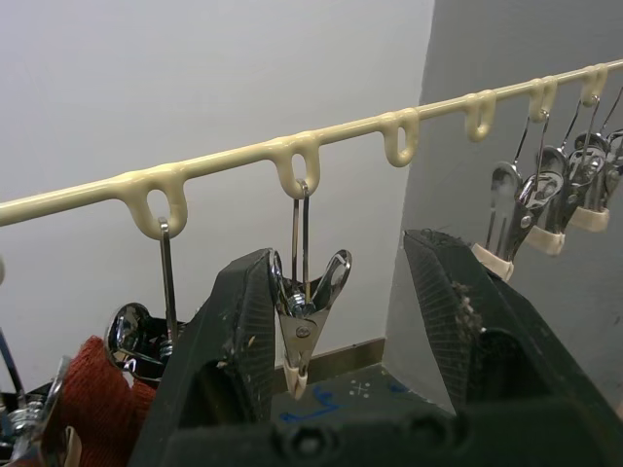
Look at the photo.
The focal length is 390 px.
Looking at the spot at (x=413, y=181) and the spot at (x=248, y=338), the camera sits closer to the spot at (x=248, y=338).
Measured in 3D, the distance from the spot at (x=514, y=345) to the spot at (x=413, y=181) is 89.4 cm.
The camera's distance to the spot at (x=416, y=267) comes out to 9.6 cm.
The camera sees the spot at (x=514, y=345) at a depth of 6.5 cm.
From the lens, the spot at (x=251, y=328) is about 7.6 cm away.
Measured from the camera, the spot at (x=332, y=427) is 5.5 cm away.
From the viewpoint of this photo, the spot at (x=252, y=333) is 7.5 cm away.
